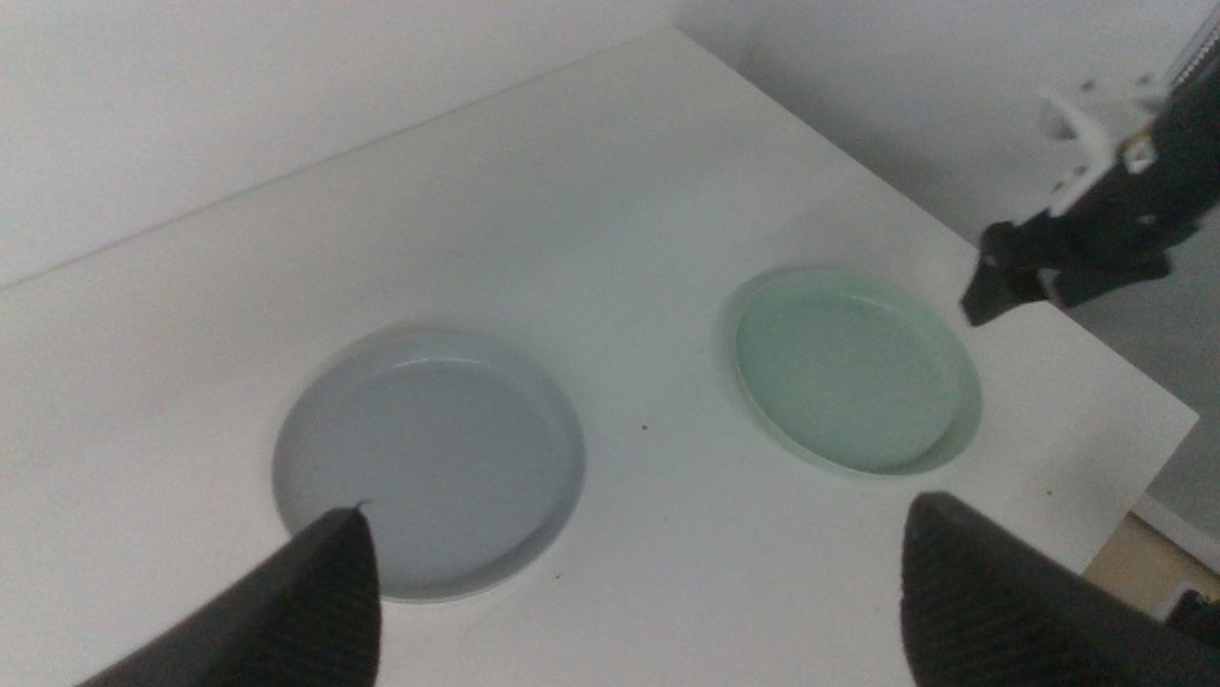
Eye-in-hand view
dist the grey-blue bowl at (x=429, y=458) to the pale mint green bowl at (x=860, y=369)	32.4 cm
